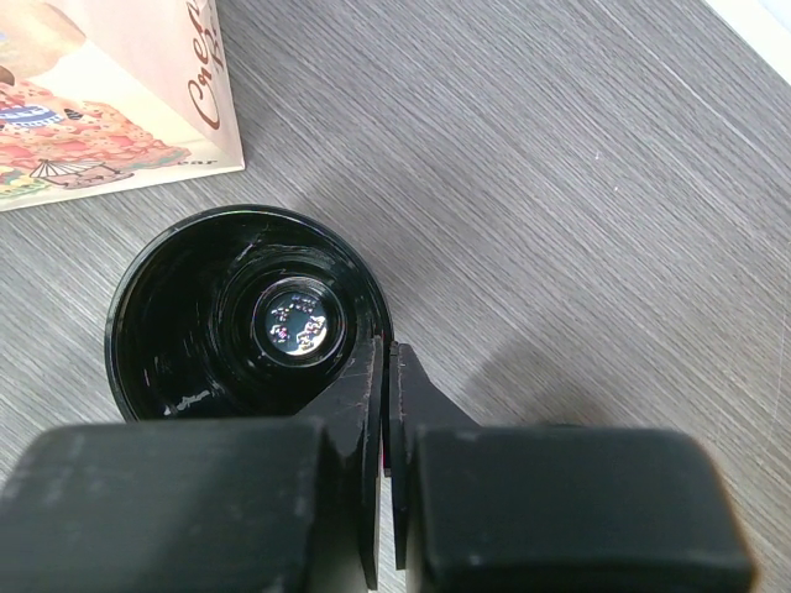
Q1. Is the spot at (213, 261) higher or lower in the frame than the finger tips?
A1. higher

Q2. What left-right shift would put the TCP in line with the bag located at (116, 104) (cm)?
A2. left 9.9 cm

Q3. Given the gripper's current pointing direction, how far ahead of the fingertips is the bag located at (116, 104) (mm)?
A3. 81 mm

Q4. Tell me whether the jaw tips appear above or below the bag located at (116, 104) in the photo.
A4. below

